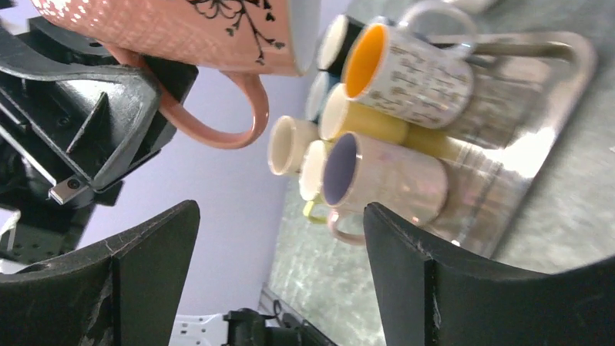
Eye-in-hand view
- To push the tray seen at column 546, row 61 off the farther of the photo's left and right edges, which side of it do I poke, left or right?
- Right.
- Does the part of the tray seen at column 546, row 61 lie within pixel columns width / 2 to width?
- Yes.
- If I widen the canvas only on the side opposite where the mug seen at column 407, row 78 lies relative to the gripper, do I extend the left or right edge?
- Left.
